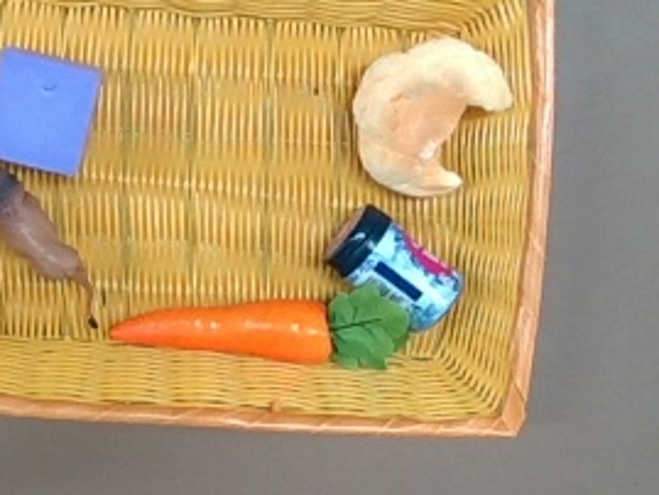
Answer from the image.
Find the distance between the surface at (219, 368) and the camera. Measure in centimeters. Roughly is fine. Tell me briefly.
The range from the camera to the surface at (219, 368) is 61 cm.

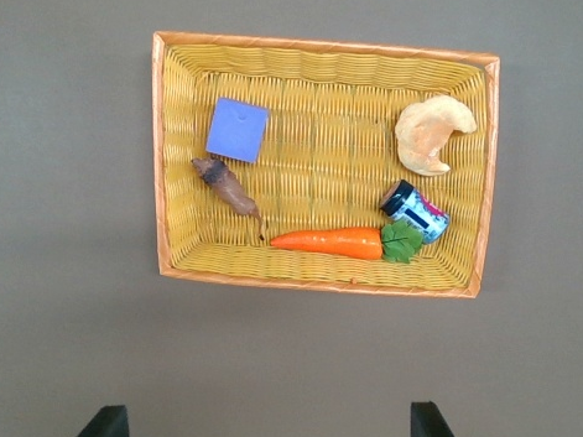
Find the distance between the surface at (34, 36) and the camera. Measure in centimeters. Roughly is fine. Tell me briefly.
The range from the camera to the surface at (34, 36) is 62 cm.

